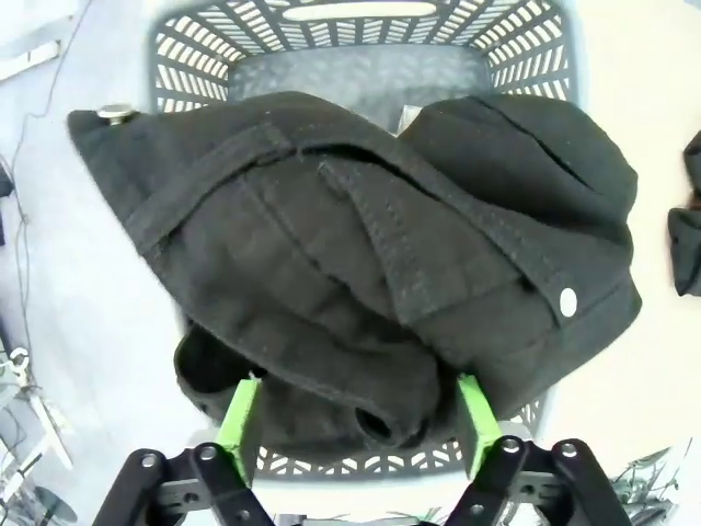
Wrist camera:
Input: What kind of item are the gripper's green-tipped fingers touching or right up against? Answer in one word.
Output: Clothing
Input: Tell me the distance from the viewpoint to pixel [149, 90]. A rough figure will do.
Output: 162 millimeters
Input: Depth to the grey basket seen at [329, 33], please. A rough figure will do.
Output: 228 millimeters
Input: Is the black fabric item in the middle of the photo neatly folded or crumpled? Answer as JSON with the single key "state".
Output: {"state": "crumpled"}
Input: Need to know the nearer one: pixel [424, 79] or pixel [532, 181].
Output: Pixel [532, 181]
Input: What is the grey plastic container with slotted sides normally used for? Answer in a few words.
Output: Holding or carrying things, such as laundry
